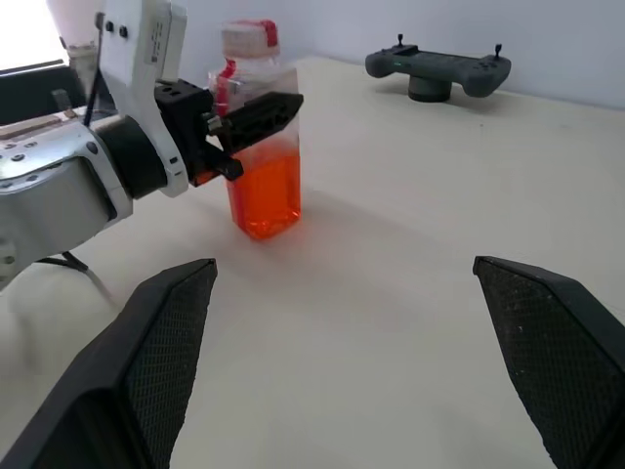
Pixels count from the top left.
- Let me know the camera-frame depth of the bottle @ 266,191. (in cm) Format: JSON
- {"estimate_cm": 31.7}
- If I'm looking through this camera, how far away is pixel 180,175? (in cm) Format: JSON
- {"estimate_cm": 24.6}
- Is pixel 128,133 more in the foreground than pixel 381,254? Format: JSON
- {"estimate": true}
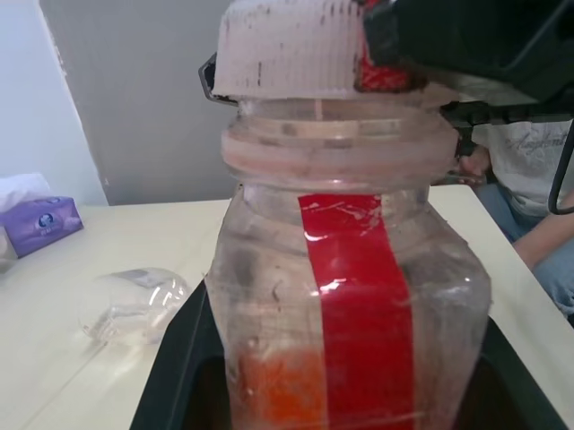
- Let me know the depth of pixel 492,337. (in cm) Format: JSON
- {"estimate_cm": 6.7}
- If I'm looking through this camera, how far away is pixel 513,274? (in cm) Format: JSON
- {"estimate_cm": 34.3}
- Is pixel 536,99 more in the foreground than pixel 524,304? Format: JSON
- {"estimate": true}
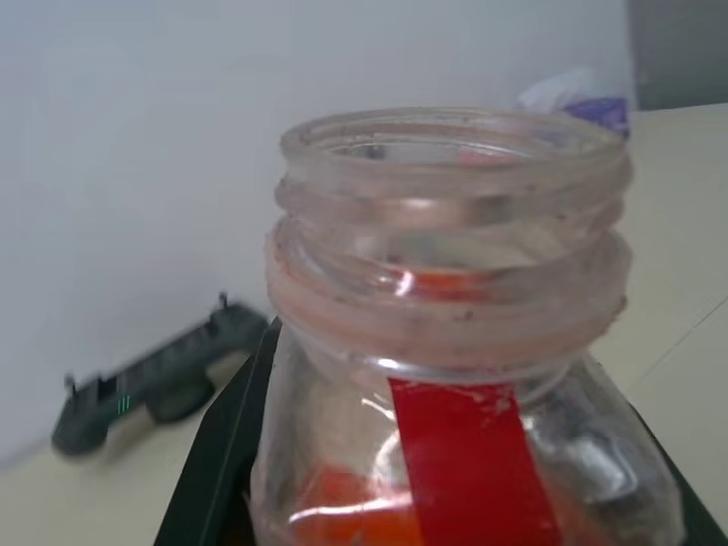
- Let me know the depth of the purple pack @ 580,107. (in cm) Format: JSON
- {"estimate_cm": 69.1}
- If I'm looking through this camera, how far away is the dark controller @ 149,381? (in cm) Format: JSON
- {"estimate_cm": 44.3}
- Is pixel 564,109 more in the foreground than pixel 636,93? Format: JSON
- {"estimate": true}
